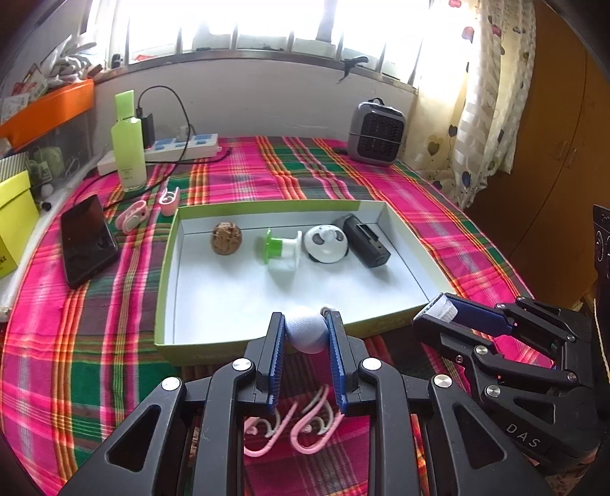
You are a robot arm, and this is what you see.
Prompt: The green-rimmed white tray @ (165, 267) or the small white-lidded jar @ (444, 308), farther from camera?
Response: I think the green-rimmed white tray.

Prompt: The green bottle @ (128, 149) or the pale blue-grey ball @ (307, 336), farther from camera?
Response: I think the green bottle.

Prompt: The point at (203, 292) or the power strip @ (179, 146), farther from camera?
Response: I think the power strip @ (179, 146).

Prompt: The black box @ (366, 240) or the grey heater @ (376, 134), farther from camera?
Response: I think the grey heater.

